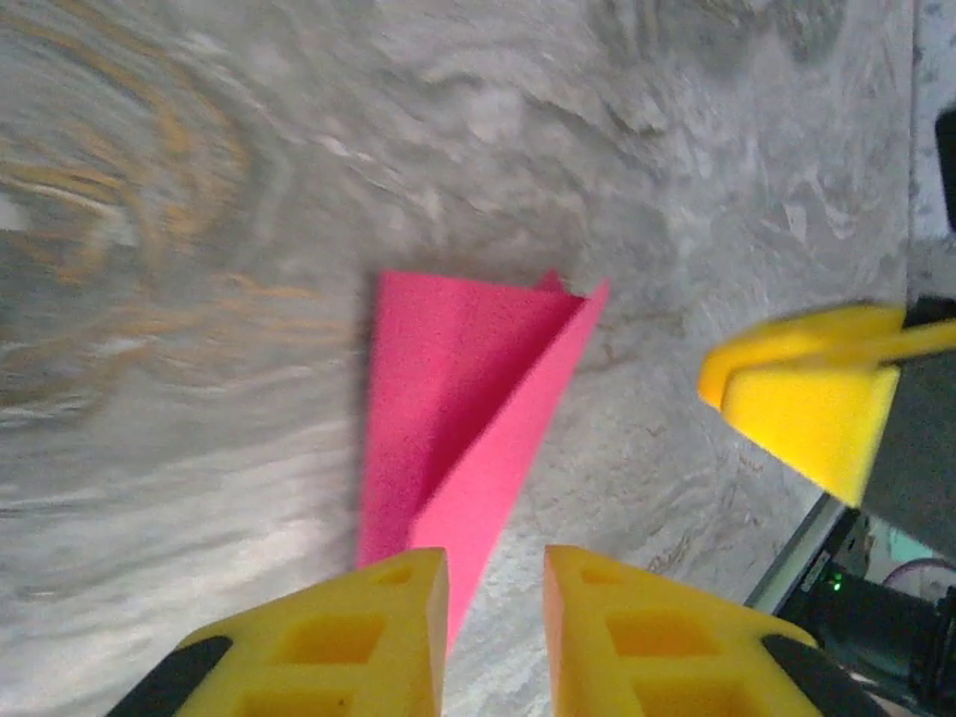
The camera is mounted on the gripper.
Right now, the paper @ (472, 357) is 8.5 cm from the gripper tips.
